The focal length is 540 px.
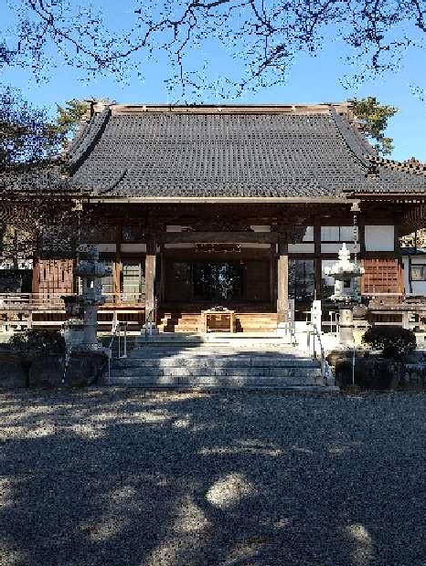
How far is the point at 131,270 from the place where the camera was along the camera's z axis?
15.5m

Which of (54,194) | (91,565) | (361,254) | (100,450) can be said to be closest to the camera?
(91,565)

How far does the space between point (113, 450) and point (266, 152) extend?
44.1 feet

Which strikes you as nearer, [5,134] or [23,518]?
[23,518]

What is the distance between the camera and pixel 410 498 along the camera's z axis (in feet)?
15.4

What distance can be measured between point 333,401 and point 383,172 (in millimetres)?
9010

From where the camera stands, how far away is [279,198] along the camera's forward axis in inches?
535

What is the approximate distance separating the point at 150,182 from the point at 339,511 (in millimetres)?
11999

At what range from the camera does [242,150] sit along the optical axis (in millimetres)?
17825

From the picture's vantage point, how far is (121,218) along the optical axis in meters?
15.2

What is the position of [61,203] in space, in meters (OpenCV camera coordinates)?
(-3.77, -2.00, 13.40)

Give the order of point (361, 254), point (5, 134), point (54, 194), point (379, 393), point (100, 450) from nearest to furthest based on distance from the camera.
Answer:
1. point (100, 450)
2. point (5, 134)
3. point (379, 393)
4. point (54, 194)
5. point (361, 254)

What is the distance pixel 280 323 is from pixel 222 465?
8596 millimetres

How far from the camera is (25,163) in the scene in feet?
26.6

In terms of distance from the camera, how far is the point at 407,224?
16963 millimetres

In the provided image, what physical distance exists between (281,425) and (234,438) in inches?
35.6

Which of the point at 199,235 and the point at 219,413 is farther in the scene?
the point at 199,235

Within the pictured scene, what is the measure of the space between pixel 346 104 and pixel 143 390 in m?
14.9

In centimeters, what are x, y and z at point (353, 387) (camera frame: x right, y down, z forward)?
(256, 189, 993)

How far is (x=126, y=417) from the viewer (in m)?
7.50

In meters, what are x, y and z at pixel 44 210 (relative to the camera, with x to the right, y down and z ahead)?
(-3.64, -1.58, 11.62)

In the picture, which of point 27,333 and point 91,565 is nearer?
point 91,565

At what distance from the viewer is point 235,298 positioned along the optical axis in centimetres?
1634
